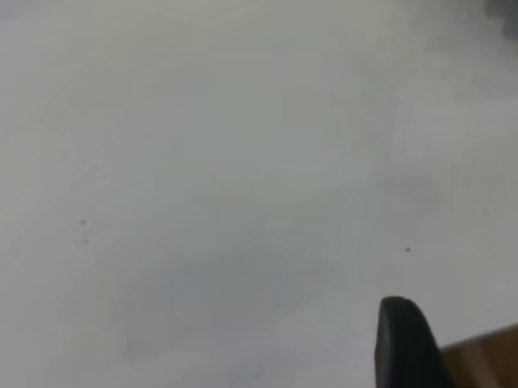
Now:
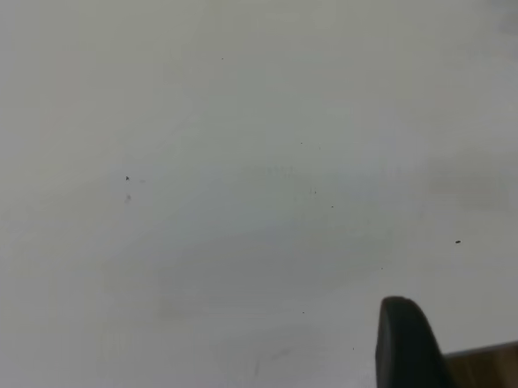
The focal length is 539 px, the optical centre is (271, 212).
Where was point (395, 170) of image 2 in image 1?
[341, 188]
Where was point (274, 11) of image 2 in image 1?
[212, 45]
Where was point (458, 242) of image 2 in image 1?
[406, 251]
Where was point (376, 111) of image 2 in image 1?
[318, 134]
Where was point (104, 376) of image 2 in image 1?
out of view
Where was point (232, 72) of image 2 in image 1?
[176, 107]
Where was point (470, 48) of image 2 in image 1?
[399, 67]
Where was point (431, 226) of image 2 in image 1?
[379, 238]
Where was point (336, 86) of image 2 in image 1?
[278, 113]
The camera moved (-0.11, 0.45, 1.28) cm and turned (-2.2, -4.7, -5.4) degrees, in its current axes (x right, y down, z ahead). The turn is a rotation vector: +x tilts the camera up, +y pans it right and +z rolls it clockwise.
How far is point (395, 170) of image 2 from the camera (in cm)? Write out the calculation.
In image 1: (341, 188)
Lens distortion: small
Corrected for the turn = (341, 188) rotated by (2.2, 4.7, 5.4) degrees = (390, 176)
Disparity in y = 176 - 170 = 6 px, too small to triangulate
Estimated depth ≈ 45.8 cm
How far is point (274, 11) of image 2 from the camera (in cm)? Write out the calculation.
In image 1: (212, 45)
Lens distortion: small
Corrected for the turn = (212, 45) rotated by (2.2, 4.7, 5.4) degrees = (273, 20)
Disparity in y = 20 - 11 = 9 px, too small to triangulate
Estimated depth ≈ 53.3 cm
